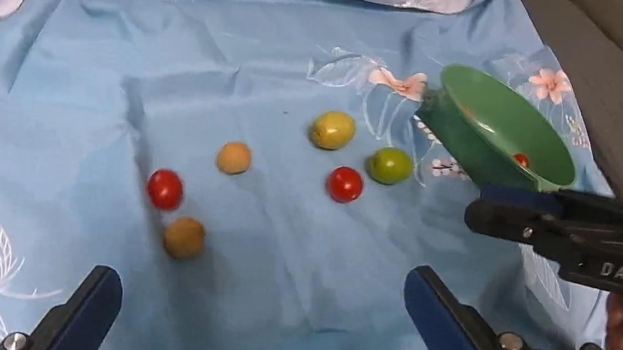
For grasp planning: is the width of the small round fruit @ (x=344, y=183) more than 6 centimetres?
(A) Yes
(B) No
B

Which way, right or left, should the tomato @ (x=165, y=186) be shifted to be centred horizontally in the image?
(A) right
(B) left
A

What horizontal direction, left or right, takes the tomato @ (x=165, y=186) to the small round fruit @ (x=344, y=183) in this picture?
(A) right
(B) left
A

